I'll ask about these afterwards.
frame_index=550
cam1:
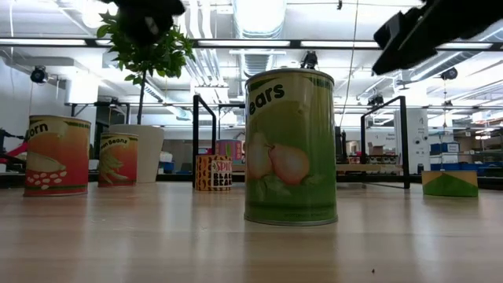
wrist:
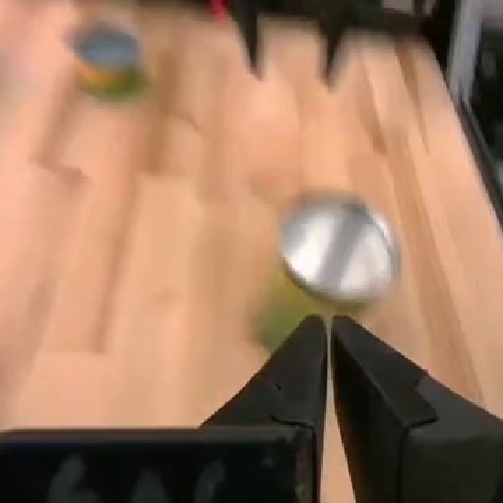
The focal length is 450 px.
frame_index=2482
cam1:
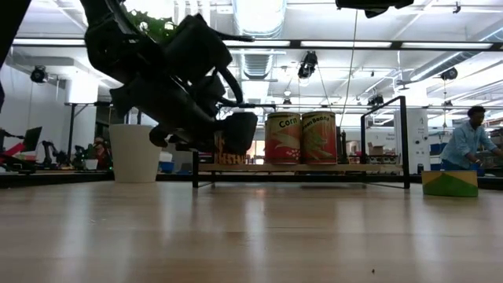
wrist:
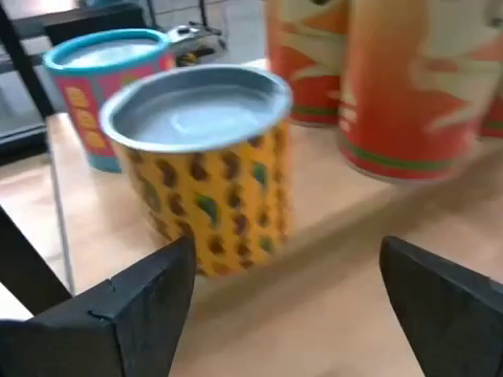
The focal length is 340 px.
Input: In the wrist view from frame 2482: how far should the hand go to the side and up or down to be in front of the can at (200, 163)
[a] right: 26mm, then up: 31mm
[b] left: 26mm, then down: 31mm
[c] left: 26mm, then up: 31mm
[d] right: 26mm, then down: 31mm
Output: [c]
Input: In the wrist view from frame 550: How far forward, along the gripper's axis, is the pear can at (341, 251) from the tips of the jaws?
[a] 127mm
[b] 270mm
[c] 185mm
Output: [a]
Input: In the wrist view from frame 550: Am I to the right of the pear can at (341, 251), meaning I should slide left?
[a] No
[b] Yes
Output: [a]
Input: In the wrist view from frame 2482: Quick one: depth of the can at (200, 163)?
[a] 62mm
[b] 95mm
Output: [b]
